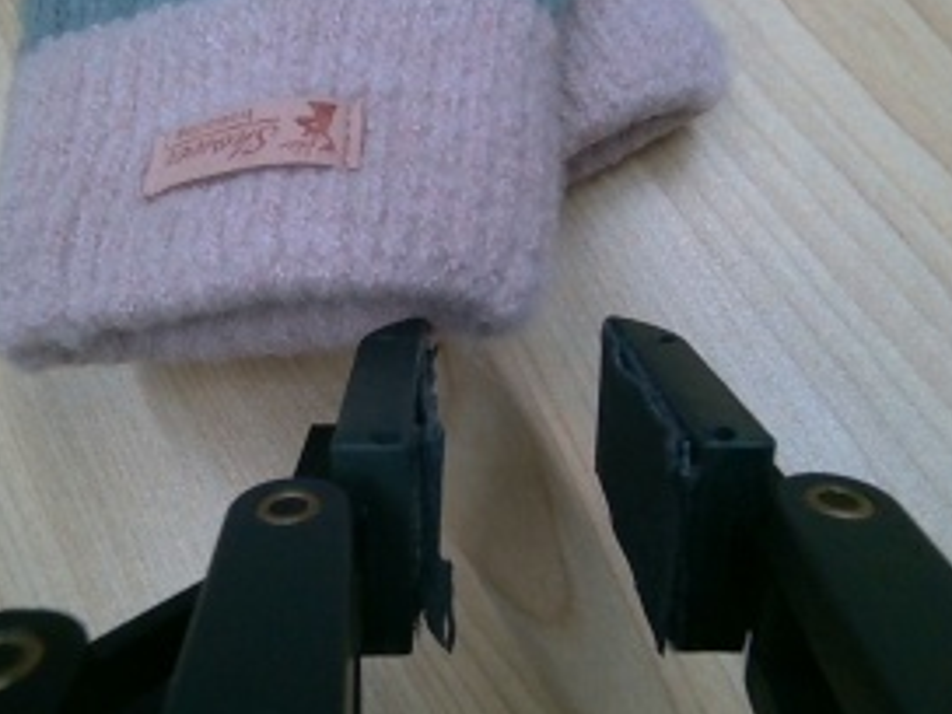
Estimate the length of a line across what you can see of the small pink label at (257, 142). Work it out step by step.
Actual size ≈ 3.1 cm
Edges: (150, 159), (361, 126)
Size in the image = √((361 - 150)² + (159 - 126)²) = 214 px
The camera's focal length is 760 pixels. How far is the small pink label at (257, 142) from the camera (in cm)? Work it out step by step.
Depth = focal length · actual size / size in the image = 760 · 3.1 / 214 = 11.0 cm
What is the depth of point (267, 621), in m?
0.054
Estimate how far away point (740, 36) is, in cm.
14.2
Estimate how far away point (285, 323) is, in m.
0.106
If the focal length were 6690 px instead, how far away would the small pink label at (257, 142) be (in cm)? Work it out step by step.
Depth = focal length · actual size / size in the image = 6690 · 3.1 / 214 = 96.9 cm
